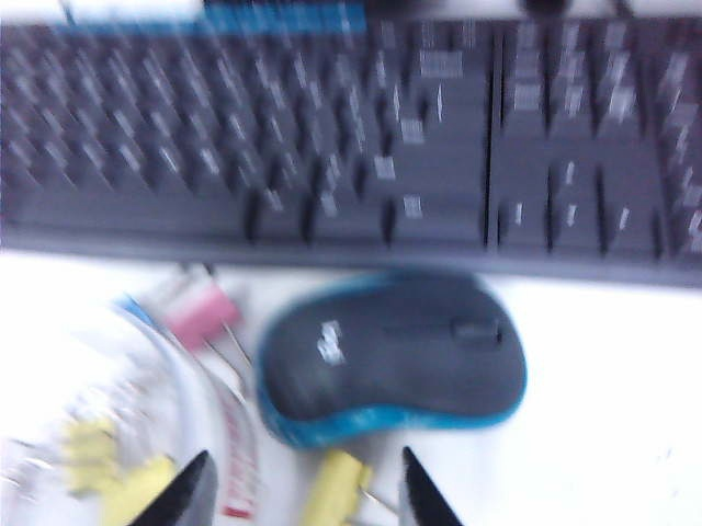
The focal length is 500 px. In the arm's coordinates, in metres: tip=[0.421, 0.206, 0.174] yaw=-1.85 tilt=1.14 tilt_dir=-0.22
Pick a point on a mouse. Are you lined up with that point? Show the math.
Mouse: pixel (396, 350)
Going straight down, the gripper lands at: (363, 516)
Offset right in the picture ≈ 0.014 m
Offset up in the picture ≈ 0.043 m
Picture right, in the arm's axes = (cos(yaw), sin(yaw)) = (cos(-1.85), sin(-1.85)) = (-0.276, -0.961)
Picture up, in the arm's axes = (-sin(yaw), cos(yaw)) = (0.961, -0.276)
Move = offset right * picture right + offset up * picture up = 0.014 * (-0.276, -0.961) + 0.043 * (0.961, -0.276) = (0.037, -0.025) m
Goal = tip + move = (0.421, 0.206) + (0.037, -0.025) = (0.458, 0.181) m
Length of the move = sqrt(0.037^2 + (-0.025)^2) = 0.045 m
Lined up (within 0.02 m)? 0.045 >= 0.02, so no
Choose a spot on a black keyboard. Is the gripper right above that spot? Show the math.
Black keyboard: pixel (337, 137)
Going straight down, the gripper lands at: (363, 516)
Offset right in the picture ≈ -0.011 m
Offset up in the picture ≈ 0.148 m
Picture right, in the arm's axes = (cos(yaw), sin(yaw)) = (cos(-1.85), sin(-1.85)) = (-0.276, -0.961)
Picture up, in the arm's axes = (-sin(yaw), cos(yaw)) = (0.961, -0.276)
Move = offset right * picture right + offset up * picture up = -0.011 * (-0.276, -0.961) + 0.148 * (0.961, -0.276) = (0.145, -0.030) m
Goal = tip + move = (0.421, 0.206) + (0.145, -0.030) = (0.566, 0.176) m
Length of the move = sqrt(0.145^2 + (-0.030)^2) = 0.148 m
Lined up (within 0.02 m)? 0.148 >= 0.02, so no
